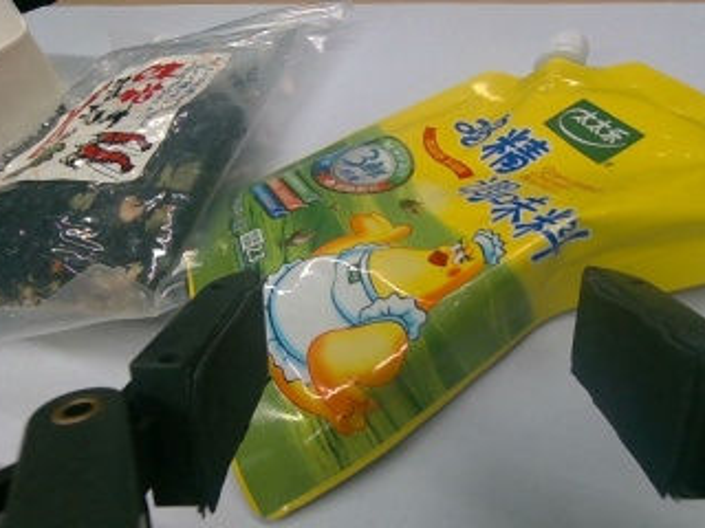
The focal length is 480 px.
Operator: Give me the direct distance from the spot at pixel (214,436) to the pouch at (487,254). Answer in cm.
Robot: Just about 9.4 cm.
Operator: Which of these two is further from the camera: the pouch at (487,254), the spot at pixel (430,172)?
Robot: The spot at pixel (430,172), I'd say.
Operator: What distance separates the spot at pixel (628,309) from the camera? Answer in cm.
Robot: It's about 7.7 cm away.
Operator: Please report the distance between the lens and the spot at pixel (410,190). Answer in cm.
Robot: Somewhere near 18.4 cm.
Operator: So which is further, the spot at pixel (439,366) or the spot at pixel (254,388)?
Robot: Probably the spot at pixel (439,366).
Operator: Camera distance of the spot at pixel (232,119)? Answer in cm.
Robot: It's 23.3 cm away.
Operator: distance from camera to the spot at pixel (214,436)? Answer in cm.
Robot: Its depth is about 7.3 cm.
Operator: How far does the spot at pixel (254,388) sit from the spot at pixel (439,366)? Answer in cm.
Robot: roughly 6.2 cm
